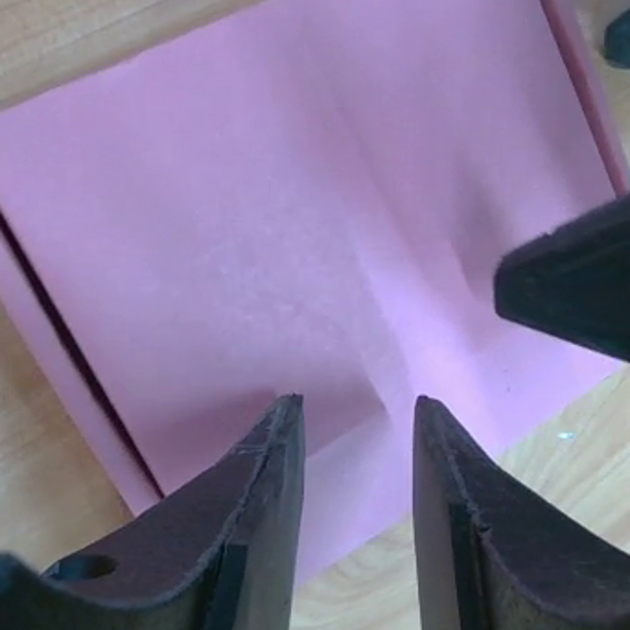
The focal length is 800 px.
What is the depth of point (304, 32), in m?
0.150
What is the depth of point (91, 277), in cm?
13.8
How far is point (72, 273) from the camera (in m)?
0.137
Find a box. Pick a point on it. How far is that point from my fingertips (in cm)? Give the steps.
Where the fingertips would meet: at (354, 414), depth ≈ 14.9 cm
Box: at (304, 221), depth ≈ 15.2 cm
Ahead = object depth − fingertip depth = 15.2 − 14.9 = 0.3 cm
Right of the fingertips ≈ -1.0 cm
Down from the fingertips ≈ -3.6 cm
Distance = √(ahead² + right² + down²) = √(0.3² + (-1.0)² + (-3.6)²) = 3.7 cm
